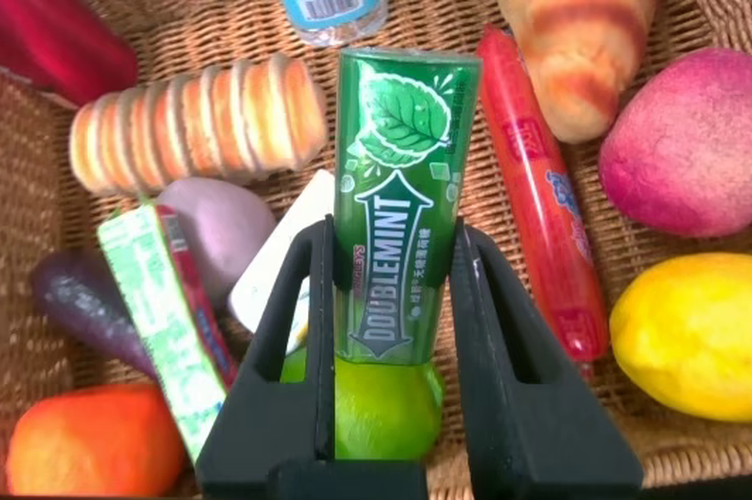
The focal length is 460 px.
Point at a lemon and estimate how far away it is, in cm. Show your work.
Position in the image: (713, 312)
Edge pixels: (711, 253), (711, 418)
Size in the image = 418 - 253 = 165 px
Actual size ≈ 6.0 cm
Distance from the camera = focal length * actual size / size in the image = 460 * 6.0 / 165 = 16.7 cm
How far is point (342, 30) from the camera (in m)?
0.254
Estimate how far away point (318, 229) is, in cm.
11.5
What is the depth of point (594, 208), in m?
0.228
